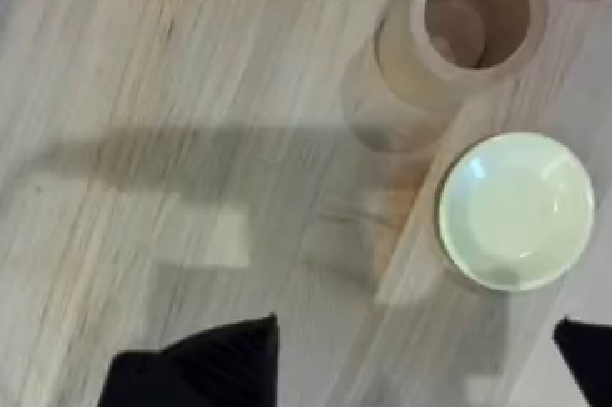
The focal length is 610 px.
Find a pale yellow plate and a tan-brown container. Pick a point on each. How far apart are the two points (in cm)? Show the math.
Pale yellow plate: pixel (519, 212), depth ≈ 31.3 cm
Tan-brown container: pixel (454, 44), depth ≈ 30.0 cm
Gap across the image ≈ 9.0 cm
Depth gap = 31.3 - 30.0 = 1.3 cm
Total distance = sqrt(gap across the image^2 + depth gap^2) = sqrt(9.0^2 + 1.3^2) = 9.1 cm
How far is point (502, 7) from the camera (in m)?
0.272
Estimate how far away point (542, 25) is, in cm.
25.0
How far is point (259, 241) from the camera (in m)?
0.312
